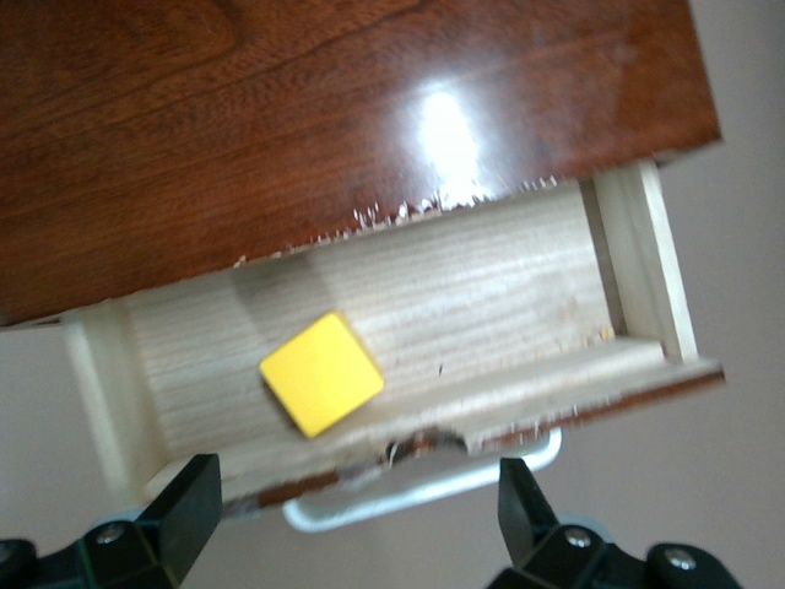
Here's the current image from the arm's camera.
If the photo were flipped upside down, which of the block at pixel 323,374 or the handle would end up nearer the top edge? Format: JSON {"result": "the handle"}
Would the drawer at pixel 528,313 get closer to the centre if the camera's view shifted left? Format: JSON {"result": "no"}
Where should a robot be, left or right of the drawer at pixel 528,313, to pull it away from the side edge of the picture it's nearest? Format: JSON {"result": "left"}
